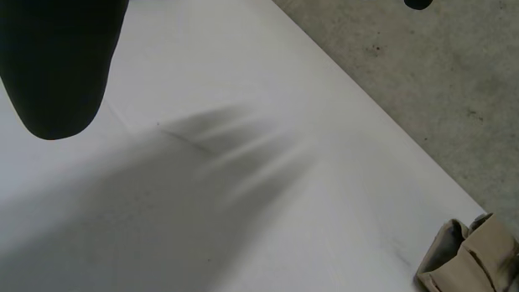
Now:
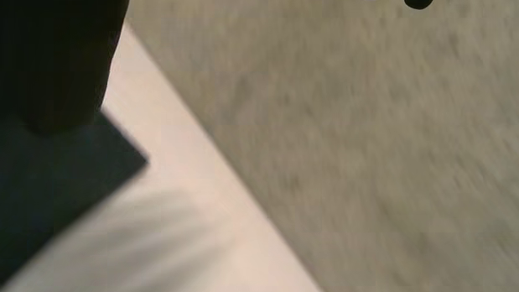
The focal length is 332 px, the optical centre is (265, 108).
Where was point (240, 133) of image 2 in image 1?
[323, 17]
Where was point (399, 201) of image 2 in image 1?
[472, 50]
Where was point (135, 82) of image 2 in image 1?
out of view
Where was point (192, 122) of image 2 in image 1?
[281, 13]
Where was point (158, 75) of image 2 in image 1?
out of view
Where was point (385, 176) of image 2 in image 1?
[458, 30]
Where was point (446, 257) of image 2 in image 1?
[516, 89]
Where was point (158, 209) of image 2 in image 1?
[284, 62]
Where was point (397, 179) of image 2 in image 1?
[470, 31]
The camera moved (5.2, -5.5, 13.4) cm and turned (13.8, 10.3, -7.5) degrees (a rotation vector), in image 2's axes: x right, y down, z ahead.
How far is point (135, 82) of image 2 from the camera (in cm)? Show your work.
In image 1: out of view, so can't triangulate
Estimated depth: about 50.9 cm
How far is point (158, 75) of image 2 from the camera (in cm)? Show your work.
In image 1: out of view, so can't triangulate
Estimated depth: about 62.1 cm
